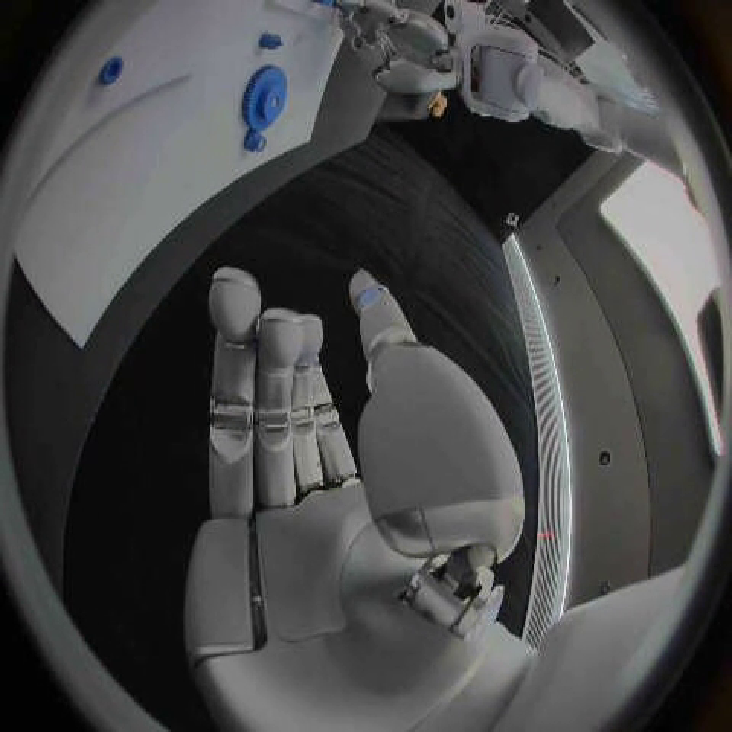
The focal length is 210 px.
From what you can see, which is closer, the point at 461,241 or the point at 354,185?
the point at 354,185

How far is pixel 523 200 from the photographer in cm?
170.8

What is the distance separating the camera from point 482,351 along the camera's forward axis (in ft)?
3.975

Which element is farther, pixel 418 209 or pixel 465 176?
pixel 465 176

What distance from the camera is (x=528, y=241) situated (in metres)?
1.780

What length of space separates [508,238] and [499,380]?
2016mm

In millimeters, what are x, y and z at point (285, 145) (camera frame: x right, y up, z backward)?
(-115, 272, -235)

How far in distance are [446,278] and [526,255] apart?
157.2 centimetres

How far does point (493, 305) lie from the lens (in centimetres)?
148.2

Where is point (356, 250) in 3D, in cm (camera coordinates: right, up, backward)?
(-2.1, 44.5, -93.3)

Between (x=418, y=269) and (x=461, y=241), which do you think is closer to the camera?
(x=418, y=269)

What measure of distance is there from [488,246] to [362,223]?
1.743m

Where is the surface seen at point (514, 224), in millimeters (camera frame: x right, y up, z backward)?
(1993, 1464, -1975)

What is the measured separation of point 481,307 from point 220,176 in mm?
1612

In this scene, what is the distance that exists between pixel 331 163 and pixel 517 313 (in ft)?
6.668

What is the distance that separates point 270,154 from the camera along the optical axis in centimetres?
21.9

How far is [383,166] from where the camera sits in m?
1.337

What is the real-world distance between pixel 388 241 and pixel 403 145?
5.078 ft

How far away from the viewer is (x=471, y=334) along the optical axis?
1201mm

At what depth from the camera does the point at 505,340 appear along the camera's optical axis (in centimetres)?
142.6

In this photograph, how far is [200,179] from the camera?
0.139 m
